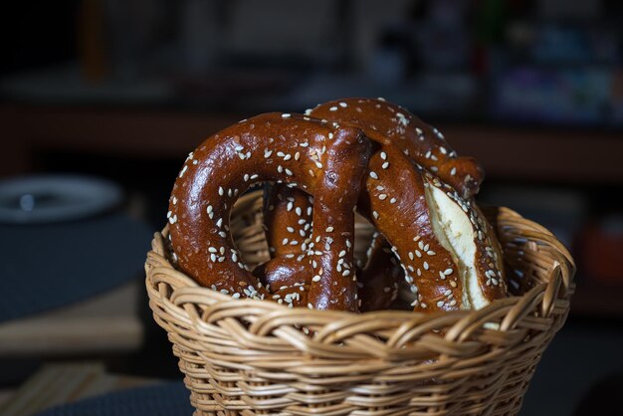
Figure out the length of the basket rim. Reply in plain English.
=> The overall length of the basket rim works out to 165 mm.
Please determine how far apart the basket rim located at (459, 319) and the pretzel knot located at (328, 203) are. Reply in plain English.
=> Measured point to point, the basket rim located at (459, 319) and the pretzel knot located at (328, 203) are 86 mm apart.
How far does the camera sit from the basket rim? Reply in plain English.
=> In this image, the depth of the basket rim is roughly 451 mm.
